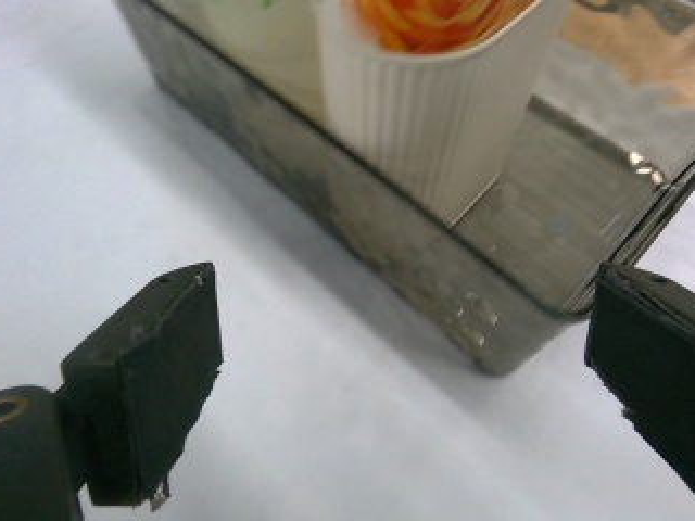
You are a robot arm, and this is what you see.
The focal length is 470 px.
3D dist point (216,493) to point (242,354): 5.5 cm
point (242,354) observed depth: 20.7 cm
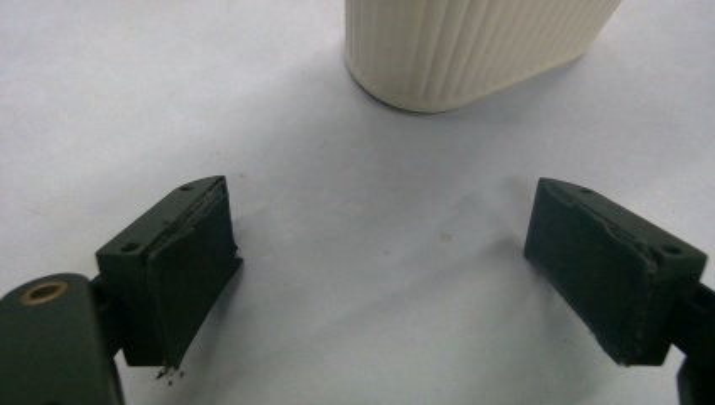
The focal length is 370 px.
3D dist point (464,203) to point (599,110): 6.4 cm
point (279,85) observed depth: 12.9 cm
